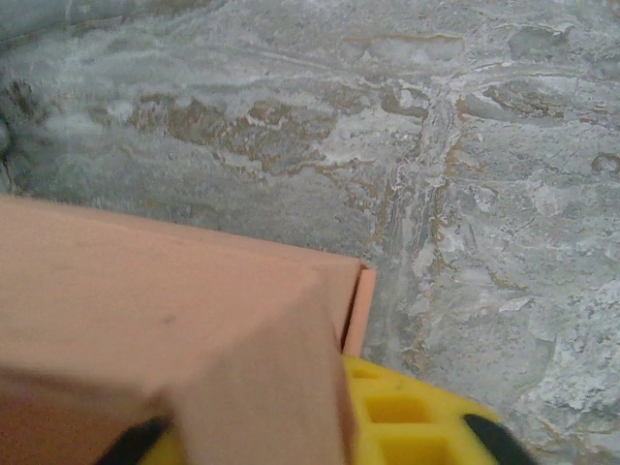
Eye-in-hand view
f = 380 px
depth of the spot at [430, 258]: 7.2 inches
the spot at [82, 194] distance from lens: 8.4 inches
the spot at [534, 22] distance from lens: 8.3 inches
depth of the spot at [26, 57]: 9.6 inches
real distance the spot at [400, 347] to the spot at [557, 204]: 4.1 inches
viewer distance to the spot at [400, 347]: 6.8 inches
